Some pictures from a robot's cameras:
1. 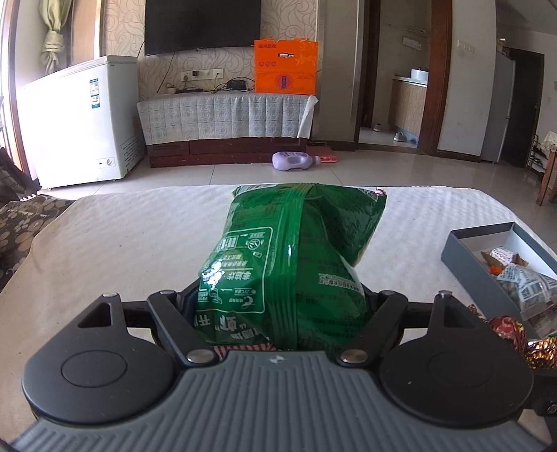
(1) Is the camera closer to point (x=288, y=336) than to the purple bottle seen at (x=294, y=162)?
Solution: Yes
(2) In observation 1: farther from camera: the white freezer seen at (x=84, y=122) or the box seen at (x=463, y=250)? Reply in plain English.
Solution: the white freezer
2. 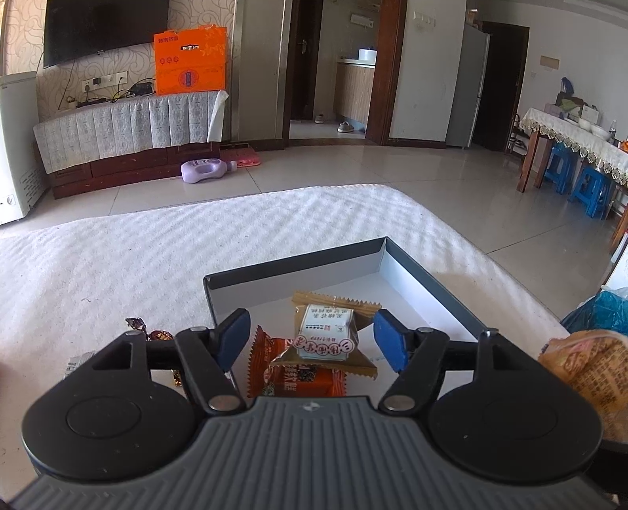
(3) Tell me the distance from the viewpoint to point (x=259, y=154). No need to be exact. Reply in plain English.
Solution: 2.1 m.
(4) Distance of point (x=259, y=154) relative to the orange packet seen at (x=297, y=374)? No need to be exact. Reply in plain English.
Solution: Close to 2.1 m.
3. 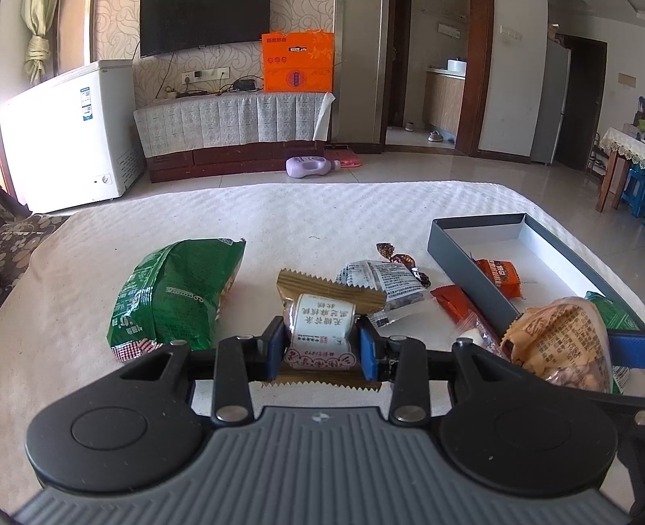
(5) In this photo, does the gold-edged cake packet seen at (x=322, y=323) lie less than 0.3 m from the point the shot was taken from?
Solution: Yes
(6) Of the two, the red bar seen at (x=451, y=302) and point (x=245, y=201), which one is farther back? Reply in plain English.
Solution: Point (x=245, y=201) is more distant.
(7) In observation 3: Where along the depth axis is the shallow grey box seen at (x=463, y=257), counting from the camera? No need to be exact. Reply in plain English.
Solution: I'd estimate 0.3 m.
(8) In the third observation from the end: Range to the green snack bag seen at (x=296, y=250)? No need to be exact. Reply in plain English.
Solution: Roughly 0.1 m.
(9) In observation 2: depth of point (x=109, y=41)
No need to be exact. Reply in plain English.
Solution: It's roughly 1.2 m from the lens.
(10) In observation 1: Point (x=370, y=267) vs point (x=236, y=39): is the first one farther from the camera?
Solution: No
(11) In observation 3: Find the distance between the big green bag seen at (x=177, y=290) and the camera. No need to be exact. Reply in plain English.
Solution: The big green bag seen at (x=177, y=290) sits about 0.2 m away.
